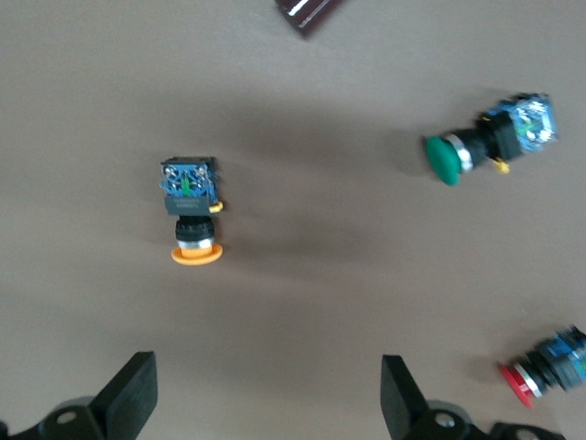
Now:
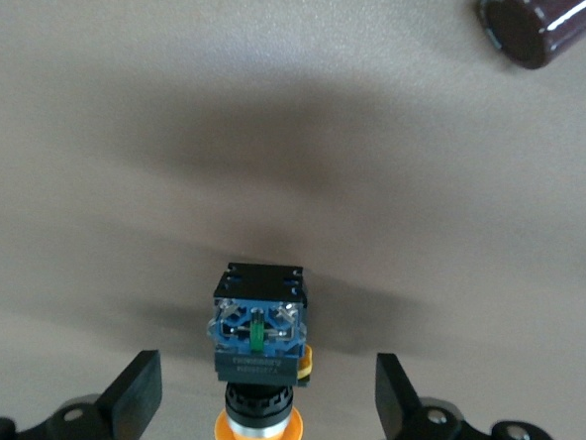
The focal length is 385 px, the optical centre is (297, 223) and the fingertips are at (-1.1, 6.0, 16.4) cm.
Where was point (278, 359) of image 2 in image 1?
[197, 198]
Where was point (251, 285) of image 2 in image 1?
[182, 160]
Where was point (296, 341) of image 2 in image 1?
[206, 188]
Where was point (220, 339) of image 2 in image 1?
[166, 189]
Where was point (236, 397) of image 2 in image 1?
[179, 227]
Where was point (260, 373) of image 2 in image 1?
[189, 208]
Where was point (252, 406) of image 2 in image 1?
[187, 229]
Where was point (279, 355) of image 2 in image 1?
[198, 196]
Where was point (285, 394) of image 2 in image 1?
[207, 225]
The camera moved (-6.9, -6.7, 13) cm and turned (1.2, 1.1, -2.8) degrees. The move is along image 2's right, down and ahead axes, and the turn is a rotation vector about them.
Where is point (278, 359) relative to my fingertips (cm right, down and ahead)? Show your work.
In image 1: (197, 198)
Lens distortion: small
With the camera's turn undone = (197, 198) rotated by (-1.2, -1.1, 2.8) degrees = (190, 201)
Shift in y = 201 - 359 = -158 px
Pixels from centre = 201 - 223 = -22 px
Depth = (focal length * move down - pixels from centre * move ahead) / shift = (385 * (-6.7) - (-22) * 13) / (-158) = (-2579.5 - (-286)) / (-158) = -2293.5 / (-158) = 14.5 cm
Right of the camera = (x - centre x) * depth / focal length = (278 - 297) * 14.5 / 385 = -0.7 cm
Down from the camera = (y - centre y) * depth / focal length = (359 - 223) * 14.5 / 385 = 5.1 cm
From the fingertips = (right, down, depth) - fingertips = (-0.7, 5.1, 14.5) - (-1.1, 6.0, 16.4) = (0.4, -0.9, -1.9) cm
Between the fingers? maybe
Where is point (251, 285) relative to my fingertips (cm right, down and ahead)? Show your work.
In image 1: (182, 160)
Lens distortion: small
With the camera's turn undone = (182, 160) rotated by (-1.2, -1.1, 2.8) degrees = (177, 162)
Shift in y = 162 - 285 = -123 px
Pixels from centre = 162 - 223 = -61 px
Depth = (focal length * move down - pixels from centre * move ahead) / shift = (385 * (-6.7) - (-61) * 13) / (-123) = (-2579.5 - (-793)) / (-123) = -1786.5 / (-123) = 14.5 cm
Right of the camera = (x - centre x) * depth / focal length = (251 - 297) * 14.5 / 385 = -1.7 cm
Down from the camera = (y - centre y) * depth / focal length = (285 - 223) * 14.5 / 385 = 2.3 cm
From the fingertips = (right, down, depth) - fingertips = (-1.7, 2.3, 14.5) - (-1.1, 6.0, 16.4) = (-0.6, -3.7, -1.9) cm
Between the fingers? no
